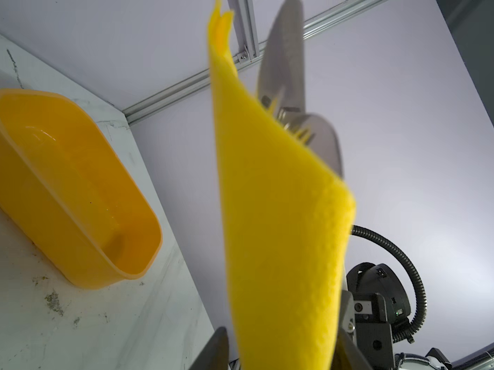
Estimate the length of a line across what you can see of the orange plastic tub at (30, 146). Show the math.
Real span ≈ 16.5 cm
Opposite edges: (19, 226), (109, 144)
Span in pixels = √((109 - 19)² + (226 - 144)²) = 122 px
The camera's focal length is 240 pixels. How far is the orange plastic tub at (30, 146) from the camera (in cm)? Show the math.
Depth = focal length · real span / span in pixels = 240 · 16.5 / 122 = 32.5 cm
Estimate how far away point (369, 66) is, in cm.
68.8
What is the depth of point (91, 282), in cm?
29.9
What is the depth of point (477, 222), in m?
0.685
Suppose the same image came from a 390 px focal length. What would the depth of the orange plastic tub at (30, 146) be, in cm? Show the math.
Depth = focal length · real span / span in pixels = 390 · 16.5 / 122 = 52.7 cm
